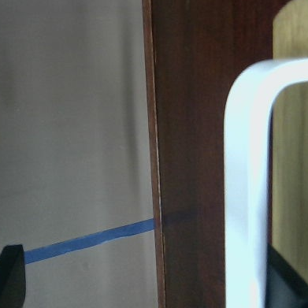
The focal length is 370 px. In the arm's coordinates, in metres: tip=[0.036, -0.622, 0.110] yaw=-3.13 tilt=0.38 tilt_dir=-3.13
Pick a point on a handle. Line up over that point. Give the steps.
Handle: pixel (244, 191)
Going straight down, the gripper lands at: (65, 183)
Offset right in the image ~ 0.025 m
Offset up in the image ~ 0.035 m, ignoring height (the point only appears below the landing spot because of the viewpoint)
Image right, in the arm's axes = (cos(yaw), sin(yaw)) = (cos(-3.13), sin(-3.13)) = (-1.000, -0.012)
Image up, in the arm's axes = (-sin(yaw), cos(yaw)) = (0.012, -1.000)
Move = offset right * image right + offset up * image up = 0.025 * (-1.000, -0.012) + 0.035 * (0.012, -1.000) = (-0.025, -0.035) m
Goal = tip + move = (0.036, -0.622) + (-0.025, -0.035) = (0.011, -0.657) m
Length of the move = sqrt((-0.025)**2 + (-0.035)**2) = 0.043 m
Lined up before the move (within 0.02 m)? 0.043 >= 0.02, so no
